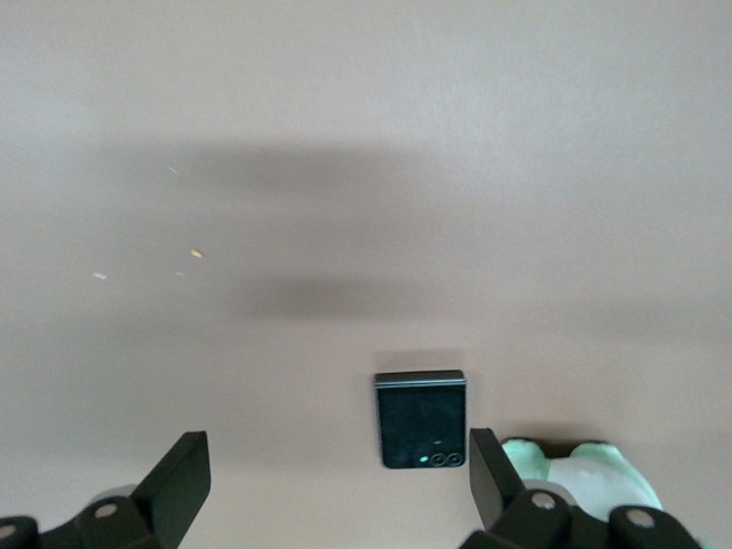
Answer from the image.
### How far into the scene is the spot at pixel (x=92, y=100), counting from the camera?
307 mm.

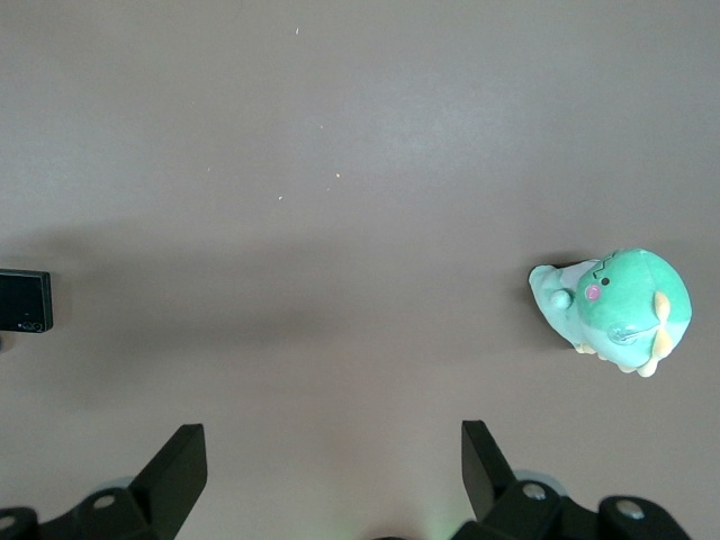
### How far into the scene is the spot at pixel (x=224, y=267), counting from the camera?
586 mm.

